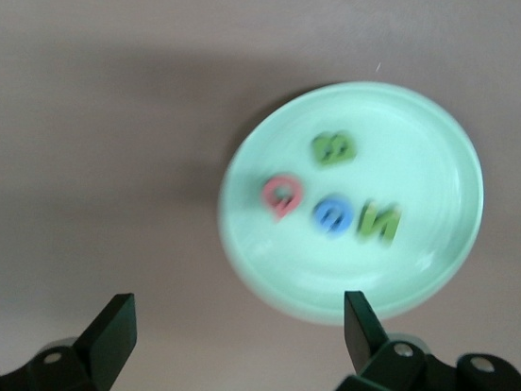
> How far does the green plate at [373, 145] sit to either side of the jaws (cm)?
right: 9.5
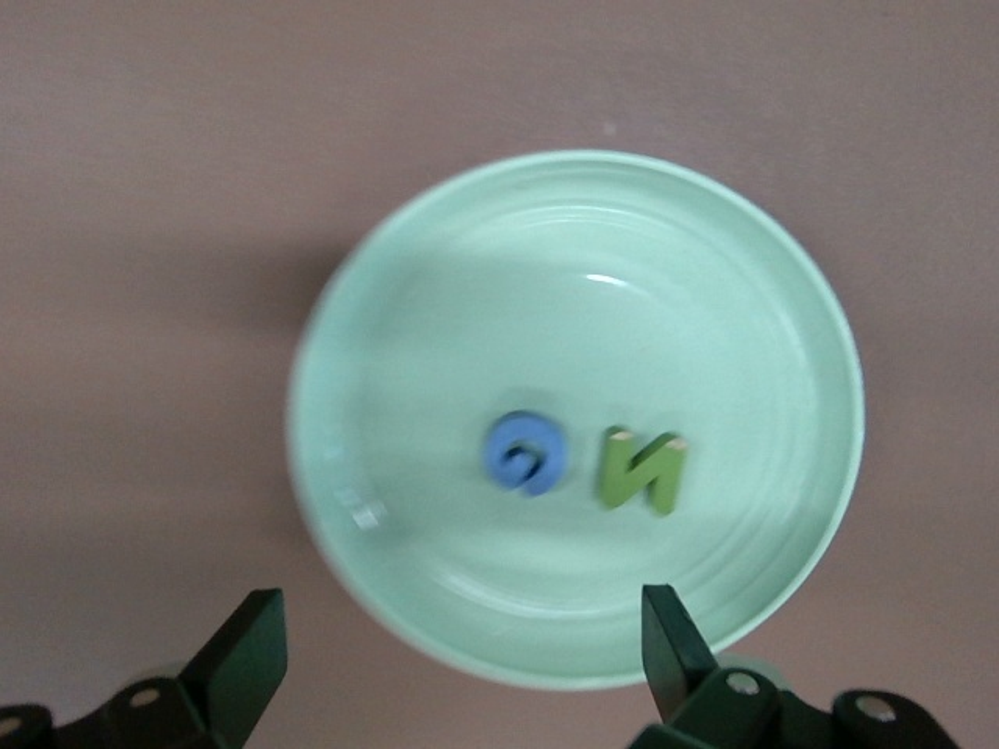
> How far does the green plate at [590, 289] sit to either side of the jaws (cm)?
right: 4.2
